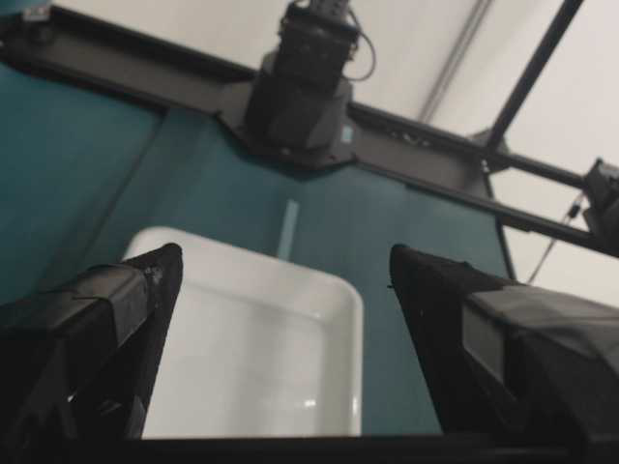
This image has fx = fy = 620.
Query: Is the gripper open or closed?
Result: The gripper is open.
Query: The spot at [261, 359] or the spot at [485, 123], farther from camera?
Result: the spot at [485, 123]
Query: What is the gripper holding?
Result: Nothing.
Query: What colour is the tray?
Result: The tray is white.
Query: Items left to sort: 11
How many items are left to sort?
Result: There are 11 items left to sort.
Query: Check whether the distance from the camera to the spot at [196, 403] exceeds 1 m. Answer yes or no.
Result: no
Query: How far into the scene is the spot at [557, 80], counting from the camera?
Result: approx. 1.316 m
